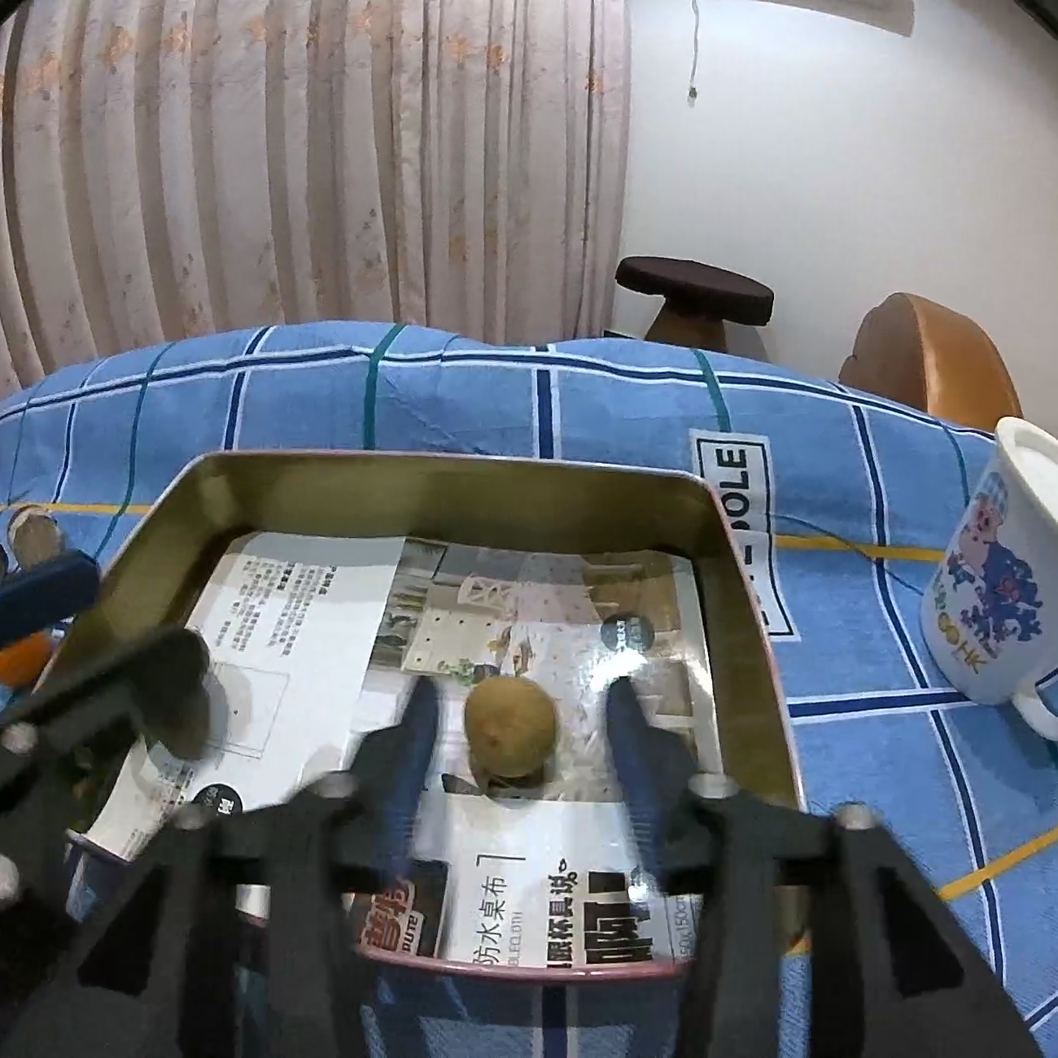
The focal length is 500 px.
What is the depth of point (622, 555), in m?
0.193
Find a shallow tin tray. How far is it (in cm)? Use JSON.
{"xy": [519, 504], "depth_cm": 18.1}
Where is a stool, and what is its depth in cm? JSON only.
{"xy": [705, 295], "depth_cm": 146.9}
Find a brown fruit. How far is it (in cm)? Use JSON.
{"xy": [510, 718], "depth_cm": 12.2}
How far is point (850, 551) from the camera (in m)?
0.191
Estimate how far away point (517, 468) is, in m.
0.169
